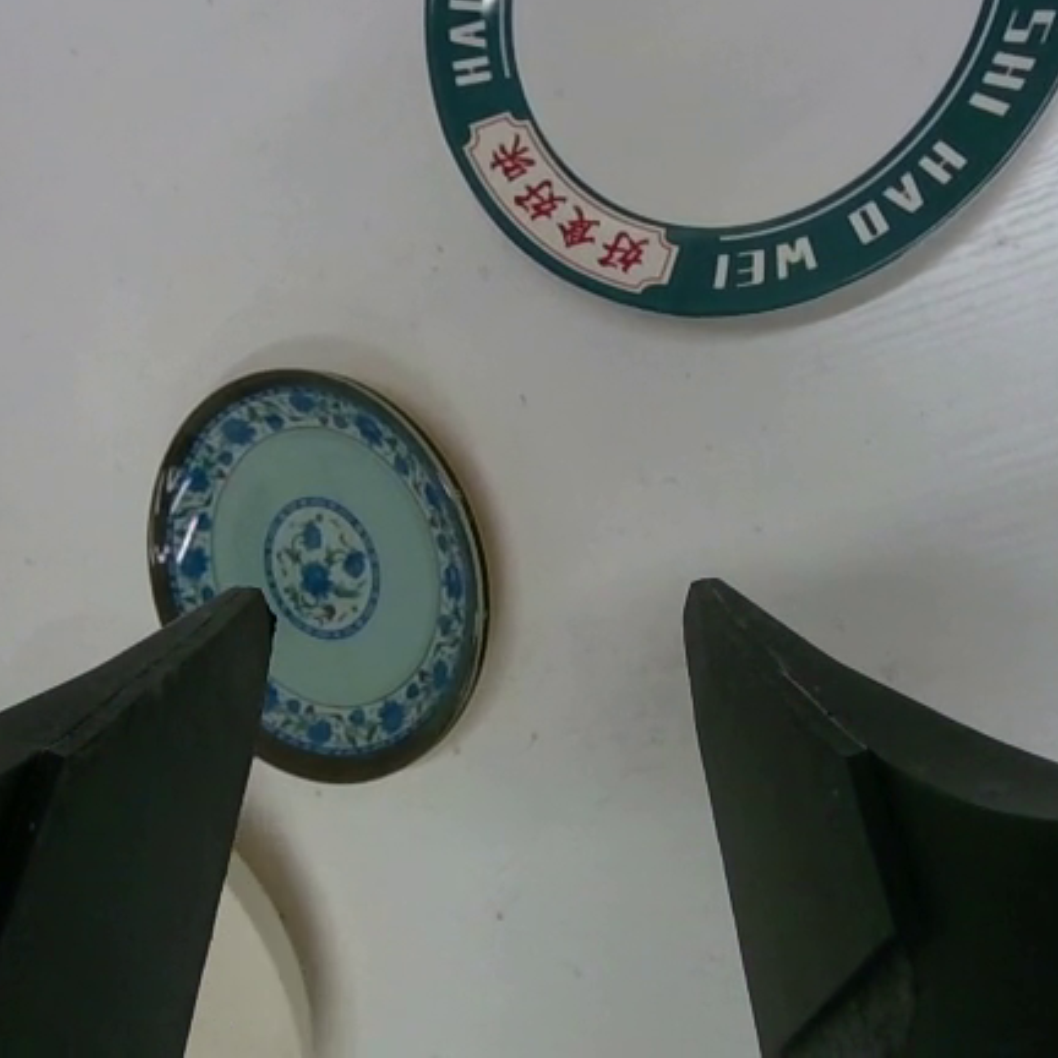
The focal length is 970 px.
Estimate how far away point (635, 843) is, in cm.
32.0
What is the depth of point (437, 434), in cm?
33.5
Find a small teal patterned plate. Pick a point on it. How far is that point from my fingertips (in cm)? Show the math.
Where the fingertips would meet: at (475, 602), depth ≈ 14.9 cm
Small teal patterned plate: at (300, 488), depth ≈ 35.4 cm
Forward = object depth - fingertip depth = 35.4 - 14.9 = 20.5 cm
Right of the fingertips ≈ -7.1 cm
Down from the fingertips ≈ -1.5 cm
Total distance = √(forward² + right² + down²) = √(20.5² + (-7.1)² + (-1.5)²) = 21.7 cm
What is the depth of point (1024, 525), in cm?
25.5
